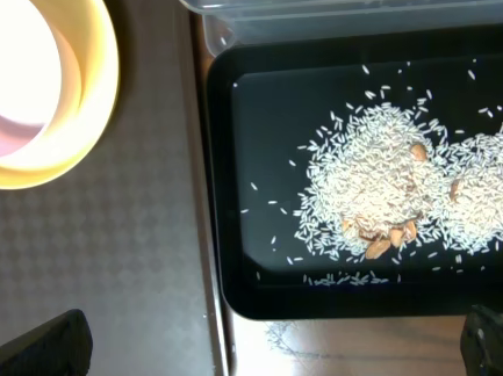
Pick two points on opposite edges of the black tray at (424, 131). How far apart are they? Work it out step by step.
Real size ≈ 19.2 cm
Endpoints: (422, 32), (430, 313)
Size in pixels = √((430 - 422)² + (313 - 32)²) = 281 px
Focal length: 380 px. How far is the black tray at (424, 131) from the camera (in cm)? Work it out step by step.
Depth = focal length × real size / size in pixels = 380 × 19.2 / 281 = 26.0 cm
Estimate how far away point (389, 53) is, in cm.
25.6
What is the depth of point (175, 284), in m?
0.308
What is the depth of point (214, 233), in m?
0.281
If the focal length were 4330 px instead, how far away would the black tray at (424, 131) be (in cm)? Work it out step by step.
Depth = focal length × real size / size in pixels = 4330 × 19.2 / 281 = 295.9 cm
